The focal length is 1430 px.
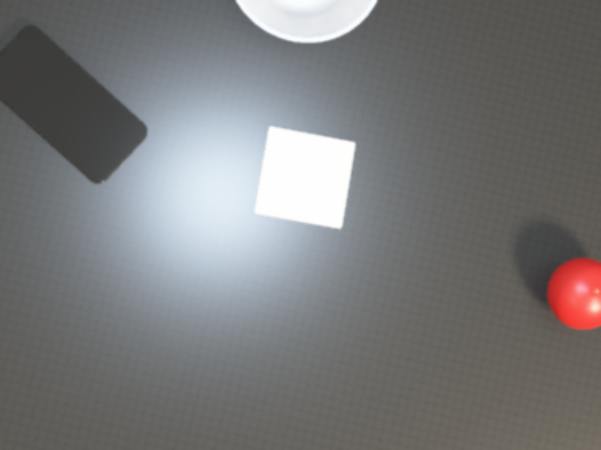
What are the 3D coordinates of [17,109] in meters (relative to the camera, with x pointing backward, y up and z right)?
(-1.277, 0.103, -0.250)

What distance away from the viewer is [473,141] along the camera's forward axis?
1.334m

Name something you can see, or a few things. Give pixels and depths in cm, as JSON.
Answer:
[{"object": "tile", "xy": [304, 178], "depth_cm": 130.9}, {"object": "phone", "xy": [64, 104], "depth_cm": 128.3}]

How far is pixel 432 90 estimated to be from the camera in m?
1.334

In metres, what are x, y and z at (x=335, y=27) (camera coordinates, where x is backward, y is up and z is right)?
(-1.306, 0.180, 0.032)

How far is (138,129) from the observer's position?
1.289 meters

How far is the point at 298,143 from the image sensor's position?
51.61 inches

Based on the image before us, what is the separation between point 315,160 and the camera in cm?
131.1

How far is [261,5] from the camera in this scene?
1309 millimetres

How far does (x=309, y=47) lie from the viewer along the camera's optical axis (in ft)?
4.340

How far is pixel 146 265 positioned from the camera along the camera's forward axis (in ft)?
4.221
